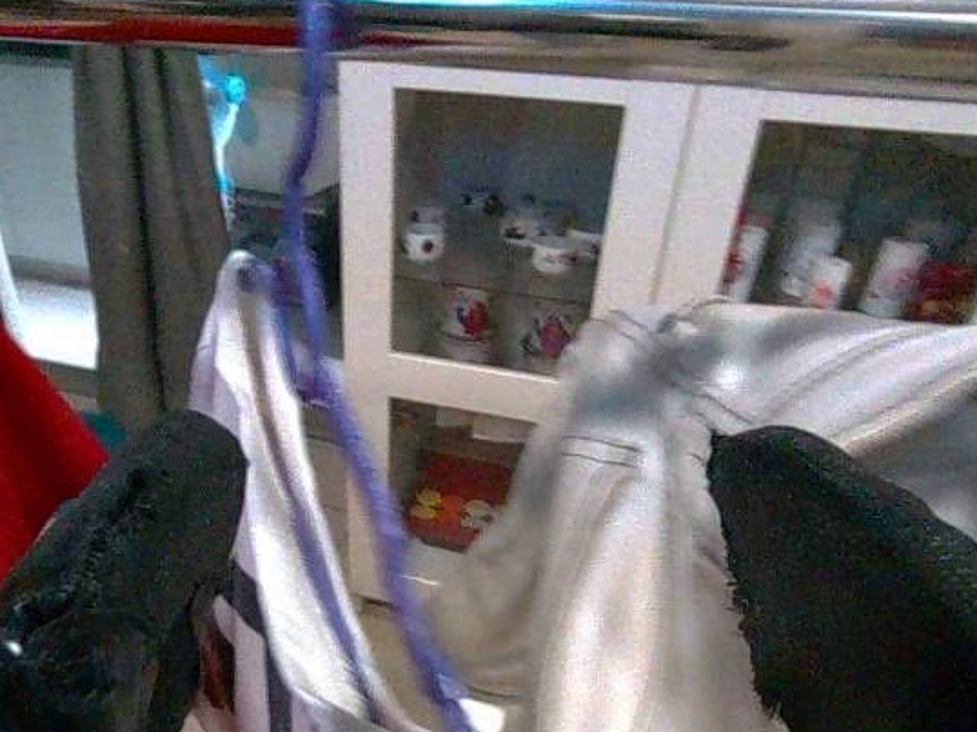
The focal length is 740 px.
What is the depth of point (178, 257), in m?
1.168
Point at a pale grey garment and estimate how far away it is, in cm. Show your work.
Position in the image: (149, 200)
Edge pixels: (87, 240), (223, 227)
Size in pixels = √((223 - 87)² + (240 - 227)²) = 137 px
True size ≈ 22.0 cm
Distance from the camera = focal length · true size / size in pixels = 740 · 22.0 / 137 = 118.8 cm
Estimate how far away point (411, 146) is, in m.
0.825
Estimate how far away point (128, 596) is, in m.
0.068
